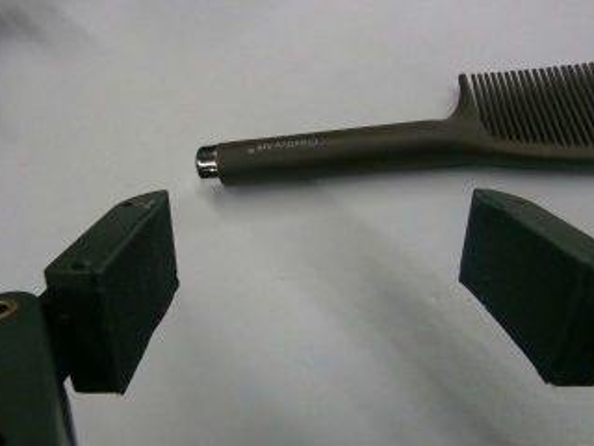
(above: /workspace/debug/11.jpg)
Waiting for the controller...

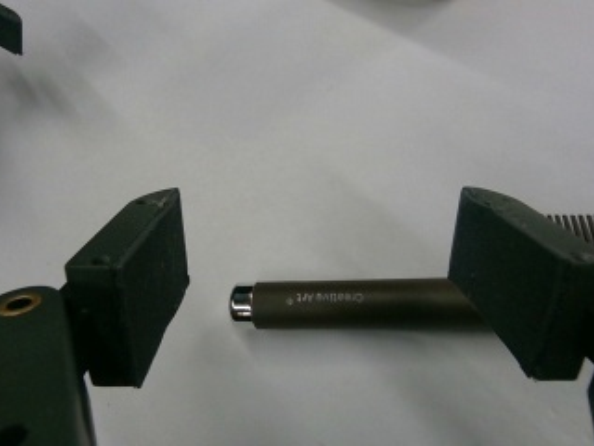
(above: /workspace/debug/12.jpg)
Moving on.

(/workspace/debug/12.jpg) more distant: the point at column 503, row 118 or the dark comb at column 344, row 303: point at column 503, row 118
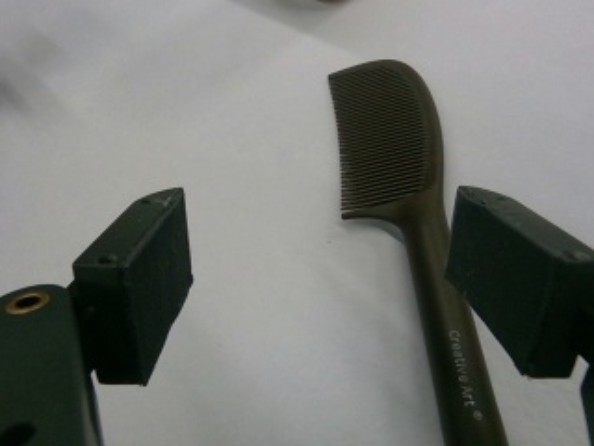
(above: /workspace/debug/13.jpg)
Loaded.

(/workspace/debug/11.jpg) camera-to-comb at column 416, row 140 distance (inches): 6.2
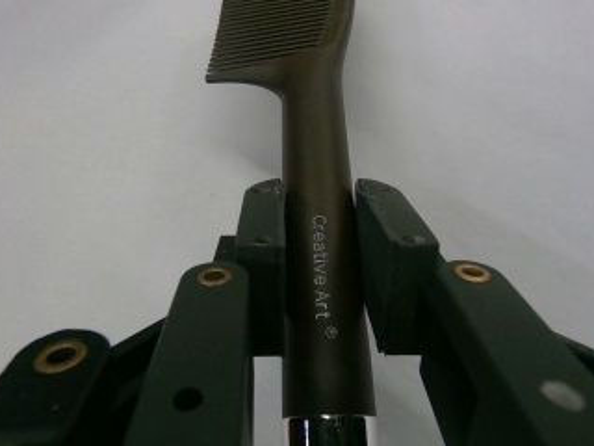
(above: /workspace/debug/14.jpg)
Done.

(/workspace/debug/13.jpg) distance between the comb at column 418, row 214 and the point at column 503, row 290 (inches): 3.6
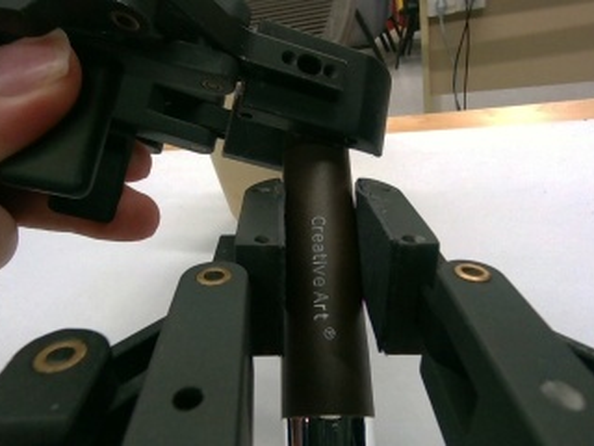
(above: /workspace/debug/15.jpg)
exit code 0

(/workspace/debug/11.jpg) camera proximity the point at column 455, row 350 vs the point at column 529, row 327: point at column 529, row 327
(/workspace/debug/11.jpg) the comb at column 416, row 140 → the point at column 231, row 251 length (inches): 3.4
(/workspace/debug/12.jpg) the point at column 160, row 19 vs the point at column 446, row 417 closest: point at column 446, row 417
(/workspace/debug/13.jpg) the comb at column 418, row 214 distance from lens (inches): 6.9
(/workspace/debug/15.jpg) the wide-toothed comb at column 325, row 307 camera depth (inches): 3.4
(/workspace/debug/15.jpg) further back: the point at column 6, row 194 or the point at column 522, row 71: point at column 522, row 71
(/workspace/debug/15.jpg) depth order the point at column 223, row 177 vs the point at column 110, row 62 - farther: point at column 223, row 177
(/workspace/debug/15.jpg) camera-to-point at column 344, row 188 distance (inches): 4.1
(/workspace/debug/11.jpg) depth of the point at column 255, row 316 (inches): 6.1
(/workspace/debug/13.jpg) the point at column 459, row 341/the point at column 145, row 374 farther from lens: point at column 459, row 341
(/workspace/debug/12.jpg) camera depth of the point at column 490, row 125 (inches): 7.4
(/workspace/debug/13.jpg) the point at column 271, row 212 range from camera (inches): 8.1
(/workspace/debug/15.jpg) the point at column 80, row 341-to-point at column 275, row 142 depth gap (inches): 2.8
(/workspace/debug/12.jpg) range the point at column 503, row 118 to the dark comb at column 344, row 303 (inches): 4.6
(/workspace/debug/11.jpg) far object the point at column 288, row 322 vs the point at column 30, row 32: point at column 30, row 32
